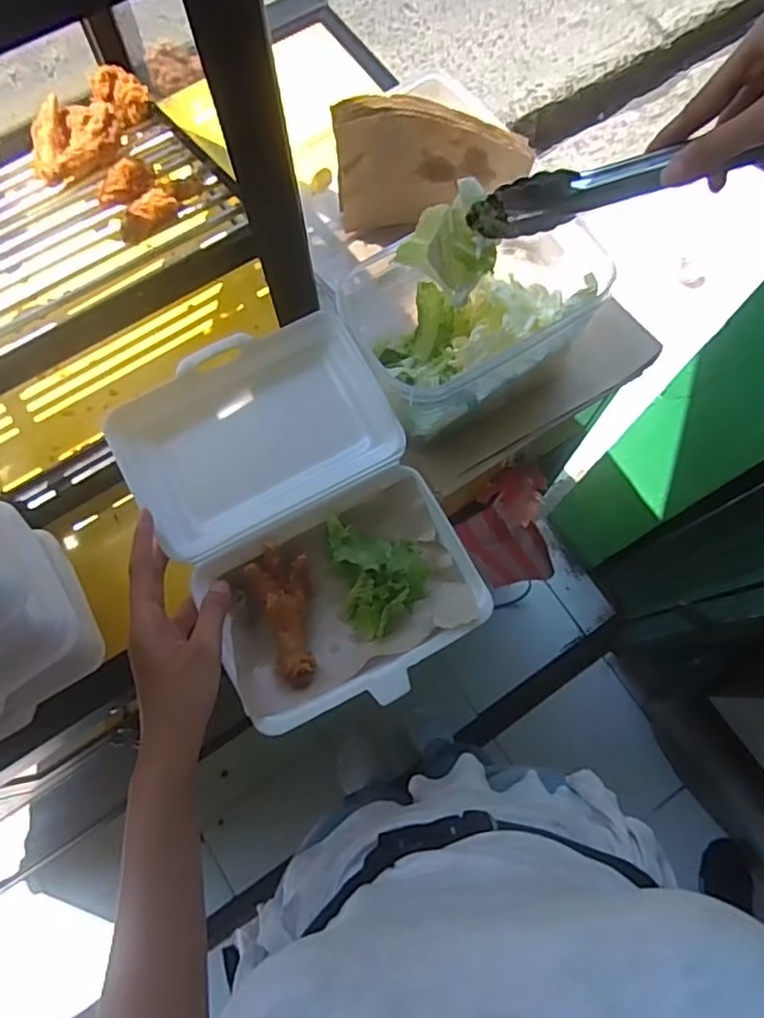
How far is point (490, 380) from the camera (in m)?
0.483
